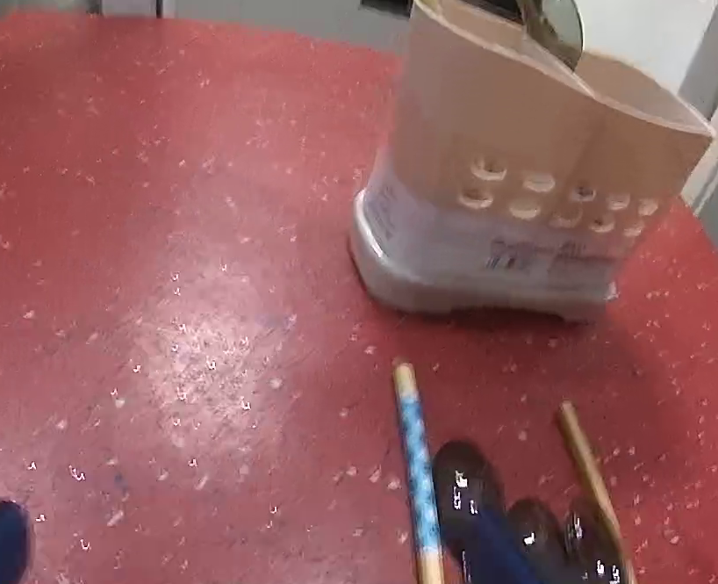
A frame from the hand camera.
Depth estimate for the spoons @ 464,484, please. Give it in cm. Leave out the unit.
20.2
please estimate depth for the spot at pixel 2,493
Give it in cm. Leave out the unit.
14.8
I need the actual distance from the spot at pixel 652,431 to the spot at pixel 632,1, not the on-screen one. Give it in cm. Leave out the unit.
76.6
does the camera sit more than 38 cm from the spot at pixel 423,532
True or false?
false
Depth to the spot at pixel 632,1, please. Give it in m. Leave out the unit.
0.709
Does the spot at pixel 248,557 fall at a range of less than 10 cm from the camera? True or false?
false
